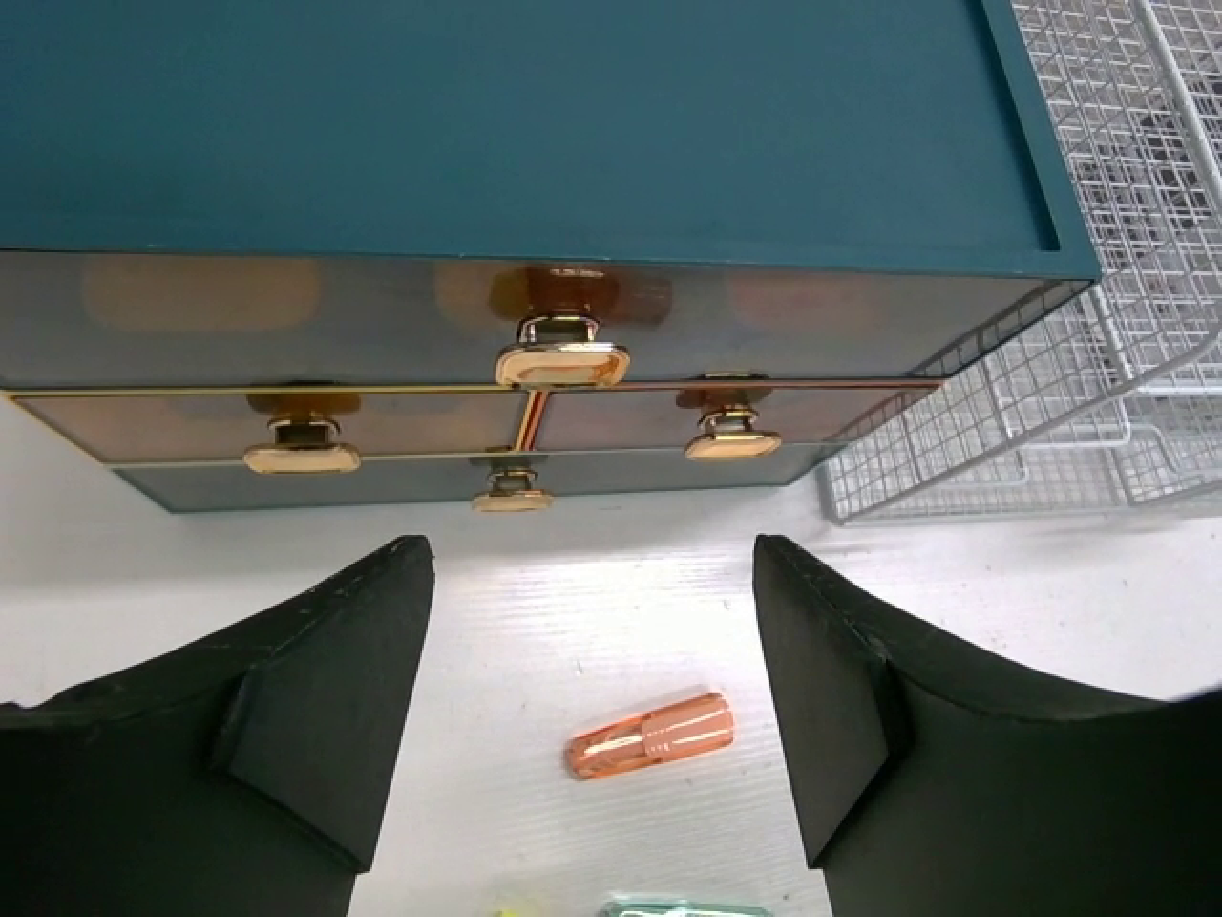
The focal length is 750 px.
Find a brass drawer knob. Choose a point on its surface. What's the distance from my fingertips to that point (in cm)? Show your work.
Where the fingertips would meet: at (587, 550), depth ~ 14.9 cm
Brass drawer knob: at (302, 447), depth ~ 25.9 cm
Forward = object depth - fingertip depth = 25.9 - 14.9 = 11.0 cm
Right of the fingertips ~ -10.3 cm
Down from the fingertips ~ -2.4 cm
Straight-line distance = sqrt(forward**2 + right**2 + down**2) = sqrt(11.0**2 + (-10.3)**2 + (-2.4)**2) = 15.3 cm
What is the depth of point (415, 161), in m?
0.187
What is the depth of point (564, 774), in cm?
36.6
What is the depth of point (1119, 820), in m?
0.046
